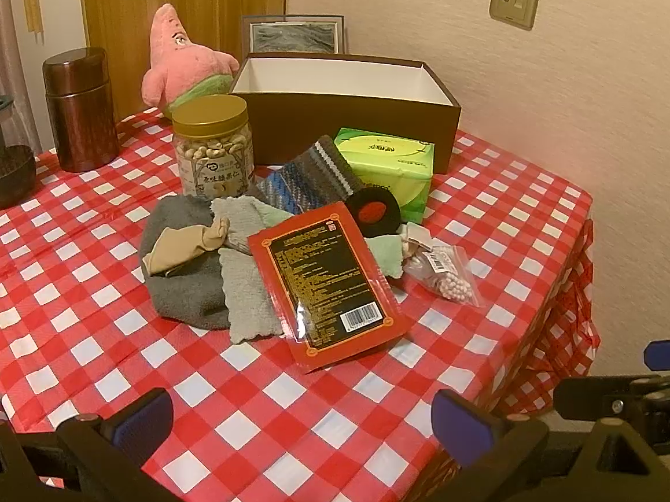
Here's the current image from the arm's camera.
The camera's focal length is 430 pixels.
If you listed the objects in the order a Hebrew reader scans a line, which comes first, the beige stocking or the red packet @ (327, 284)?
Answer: The red packet.
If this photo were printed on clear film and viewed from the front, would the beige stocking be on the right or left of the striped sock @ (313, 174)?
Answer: Left.
